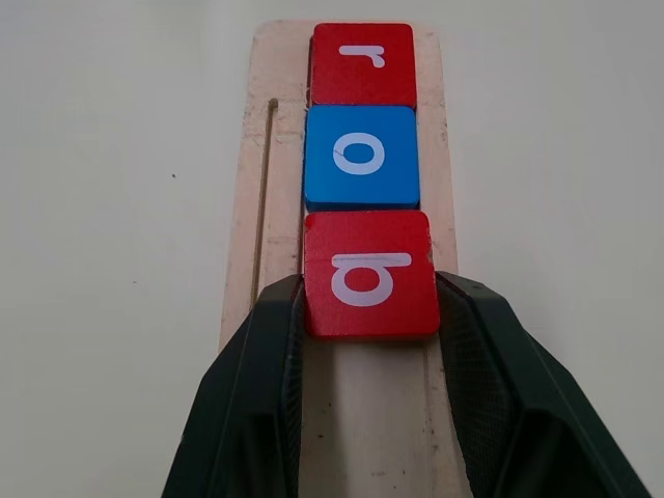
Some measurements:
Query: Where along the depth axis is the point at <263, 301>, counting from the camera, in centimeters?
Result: Approximately 8.1 centimeters.
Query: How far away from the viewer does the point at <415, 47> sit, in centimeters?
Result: The camera is 13.5 centimeters from the point at <415, 47>.
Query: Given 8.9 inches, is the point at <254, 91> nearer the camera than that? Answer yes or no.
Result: yes
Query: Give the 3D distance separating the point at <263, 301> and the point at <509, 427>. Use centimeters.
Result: approx 4.8 centimeters
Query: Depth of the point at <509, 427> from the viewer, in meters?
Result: The depth is 0.062 meters.
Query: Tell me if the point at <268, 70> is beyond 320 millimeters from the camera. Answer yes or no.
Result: no
